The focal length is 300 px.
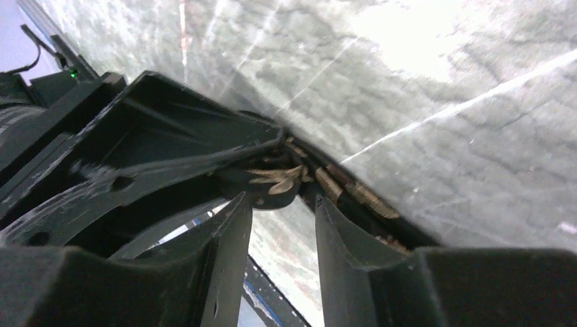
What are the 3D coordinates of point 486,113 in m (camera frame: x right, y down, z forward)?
(0.060, -0.015, 0.092)

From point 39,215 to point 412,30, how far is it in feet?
0.467

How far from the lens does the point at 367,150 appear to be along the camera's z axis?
13.3 cm

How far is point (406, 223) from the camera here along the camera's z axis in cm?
13.6

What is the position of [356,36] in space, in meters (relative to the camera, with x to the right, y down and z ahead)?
(0.023, -0.047, 0.110)

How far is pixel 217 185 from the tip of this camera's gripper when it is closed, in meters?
0.040

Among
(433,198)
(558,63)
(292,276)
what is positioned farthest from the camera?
(292,276)

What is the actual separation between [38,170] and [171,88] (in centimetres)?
7.0

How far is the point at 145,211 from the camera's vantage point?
0.154 meters

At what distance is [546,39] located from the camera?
0.243 ft

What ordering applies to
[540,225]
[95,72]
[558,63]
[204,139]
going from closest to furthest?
1. [558,63]
2. [540,225]
3. [204,139]
4. [95,72]

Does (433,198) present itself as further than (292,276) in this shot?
No

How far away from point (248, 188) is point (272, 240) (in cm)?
11.5

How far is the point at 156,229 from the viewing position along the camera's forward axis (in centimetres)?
15.7

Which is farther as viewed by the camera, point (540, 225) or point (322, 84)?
point (322, 84)

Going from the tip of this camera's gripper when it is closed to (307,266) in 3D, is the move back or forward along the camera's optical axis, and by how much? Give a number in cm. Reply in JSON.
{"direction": "forward", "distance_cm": 8.1}

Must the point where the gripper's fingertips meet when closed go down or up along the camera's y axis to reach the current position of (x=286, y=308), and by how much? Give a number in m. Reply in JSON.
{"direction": "down", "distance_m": 0.137}

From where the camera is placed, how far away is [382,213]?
0.141 m

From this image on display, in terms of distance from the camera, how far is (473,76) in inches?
3.52

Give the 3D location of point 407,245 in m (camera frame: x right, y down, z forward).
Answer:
(0.053, 0.039, 0.138)

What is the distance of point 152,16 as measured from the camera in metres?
0.216

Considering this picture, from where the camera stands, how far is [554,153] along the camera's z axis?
0.276ft

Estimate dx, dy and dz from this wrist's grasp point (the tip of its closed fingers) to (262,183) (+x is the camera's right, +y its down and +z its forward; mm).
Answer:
(-10, -8, 4)

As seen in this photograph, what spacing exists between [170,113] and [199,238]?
93 mm

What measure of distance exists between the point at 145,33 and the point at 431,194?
0.241 meters

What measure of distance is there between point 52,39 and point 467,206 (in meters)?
0.616

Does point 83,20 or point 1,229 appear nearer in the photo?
point 1,229
